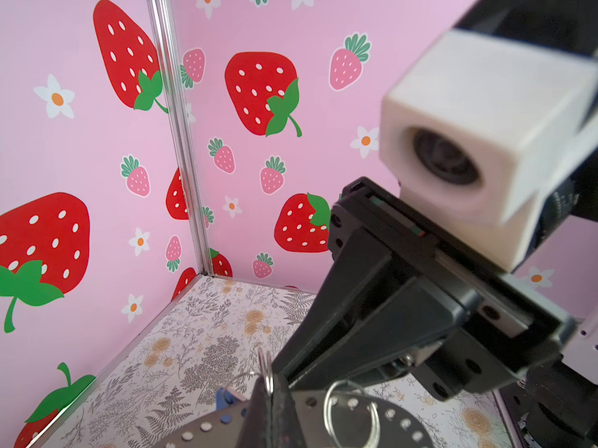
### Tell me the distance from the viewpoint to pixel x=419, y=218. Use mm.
130 millimeters.

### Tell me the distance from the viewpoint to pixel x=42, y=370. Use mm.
411 millimeters.

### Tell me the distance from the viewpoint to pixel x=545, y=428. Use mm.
394 millimeters.

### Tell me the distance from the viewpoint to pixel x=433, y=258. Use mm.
116 millimeters.

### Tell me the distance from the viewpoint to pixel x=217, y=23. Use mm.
605 millimeters.

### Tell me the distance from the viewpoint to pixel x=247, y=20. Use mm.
588 millimeters.

